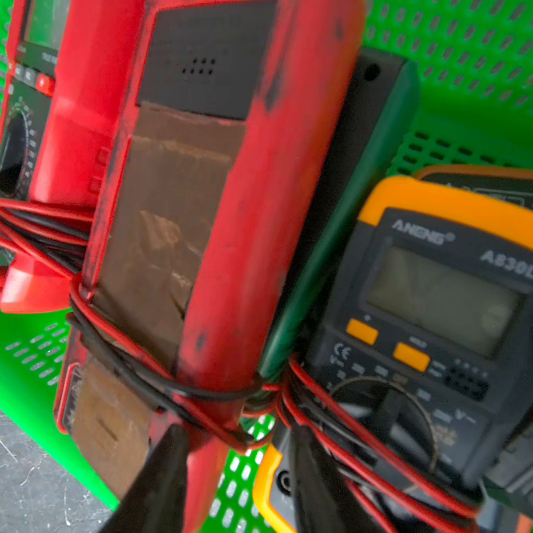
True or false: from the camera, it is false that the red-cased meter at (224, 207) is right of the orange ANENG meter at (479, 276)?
True
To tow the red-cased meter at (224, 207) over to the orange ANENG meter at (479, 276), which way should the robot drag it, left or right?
Right
